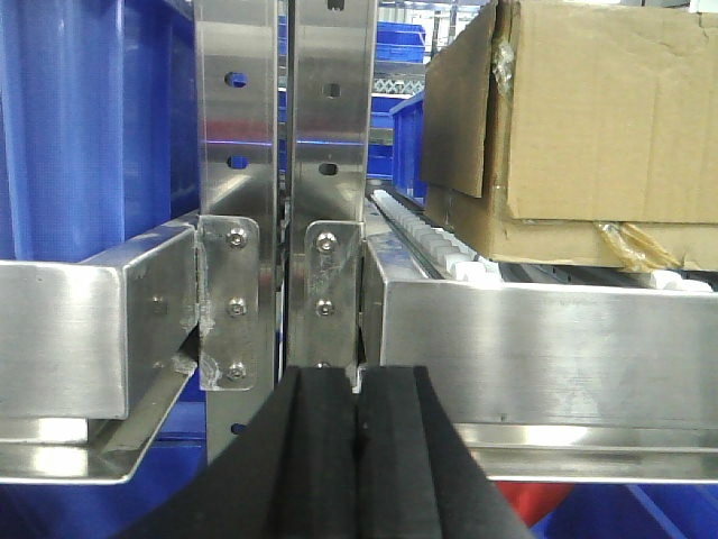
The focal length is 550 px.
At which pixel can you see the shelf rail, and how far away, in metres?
(539, 338), 0.257 metres

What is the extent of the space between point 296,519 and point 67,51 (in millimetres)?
260

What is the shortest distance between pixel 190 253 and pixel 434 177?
0.339 meters

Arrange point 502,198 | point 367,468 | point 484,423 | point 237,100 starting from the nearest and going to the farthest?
point 367,468 < point 484,423 < point 237,100 < point 502,198

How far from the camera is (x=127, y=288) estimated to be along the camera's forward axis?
0.243 meters

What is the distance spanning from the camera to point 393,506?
7.1cm

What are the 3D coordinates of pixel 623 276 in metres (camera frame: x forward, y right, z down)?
(0.466, 0.232, 0.028)

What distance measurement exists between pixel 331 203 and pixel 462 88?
220 mm

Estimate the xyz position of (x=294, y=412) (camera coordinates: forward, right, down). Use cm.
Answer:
(9.6, -0.9, 2.9)

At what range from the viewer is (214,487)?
74 millimetres

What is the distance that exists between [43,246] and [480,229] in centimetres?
33.2

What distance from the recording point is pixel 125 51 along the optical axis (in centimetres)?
29.3

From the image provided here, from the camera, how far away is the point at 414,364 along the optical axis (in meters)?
0.250

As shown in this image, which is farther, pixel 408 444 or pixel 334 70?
pixel 334 70

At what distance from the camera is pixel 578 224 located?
451 mm

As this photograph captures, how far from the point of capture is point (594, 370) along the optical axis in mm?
260

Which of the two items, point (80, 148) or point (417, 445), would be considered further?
point (80, 148)

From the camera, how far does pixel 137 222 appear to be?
1.096ft
